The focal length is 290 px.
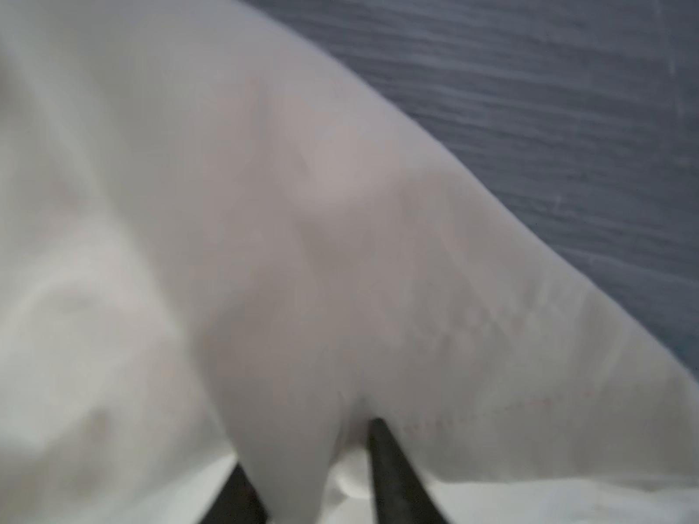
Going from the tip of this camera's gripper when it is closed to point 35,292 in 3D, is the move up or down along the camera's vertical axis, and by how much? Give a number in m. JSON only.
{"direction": "up", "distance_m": 0.043}

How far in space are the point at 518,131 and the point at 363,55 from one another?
4.9 centimetres

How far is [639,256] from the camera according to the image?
95 millimetres

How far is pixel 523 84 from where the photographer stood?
0.283ft

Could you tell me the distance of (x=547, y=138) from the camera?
89 mm

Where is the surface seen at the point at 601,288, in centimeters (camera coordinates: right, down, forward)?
(7.7, 0.8, 9.6)

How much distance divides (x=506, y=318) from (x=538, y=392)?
0.03m

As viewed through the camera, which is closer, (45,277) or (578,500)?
(45,277)

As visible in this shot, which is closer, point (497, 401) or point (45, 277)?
point (45, 277)

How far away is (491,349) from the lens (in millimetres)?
96

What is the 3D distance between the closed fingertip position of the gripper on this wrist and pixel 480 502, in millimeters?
58

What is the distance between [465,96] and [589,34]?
0.04m

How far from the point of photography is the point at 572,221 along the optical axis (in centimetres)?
9.3

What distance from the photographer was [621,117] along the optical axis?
3.52 inches

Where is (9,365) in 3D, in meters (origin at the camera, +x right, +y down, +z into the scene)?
(-0.095, 0.027, 0.075)

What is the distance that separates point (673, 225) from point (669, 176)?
1.4cm

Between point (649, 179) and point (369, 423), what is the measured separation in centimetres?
10.8

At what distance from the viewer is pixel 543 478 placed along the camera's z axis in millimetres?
102

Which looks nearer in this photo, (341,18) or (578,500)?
(341,18)

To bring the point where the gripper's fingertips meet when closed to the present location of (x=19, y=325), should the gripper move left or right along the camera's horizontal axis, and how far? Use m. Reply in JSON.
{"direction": "left", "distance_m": 0.084}

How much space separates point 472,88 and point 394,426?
0.10 meters

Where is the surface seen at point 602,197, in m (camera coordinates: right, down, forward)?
(0.074, -0.018, 0.092)

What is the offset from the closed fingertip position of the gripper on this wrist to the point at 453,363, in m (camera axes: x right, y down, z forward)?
(0.040, -0.020, 0.002)

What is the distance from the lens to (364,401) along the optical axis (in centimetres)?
9.5

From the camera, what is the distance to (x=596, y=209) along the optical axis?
92 mm
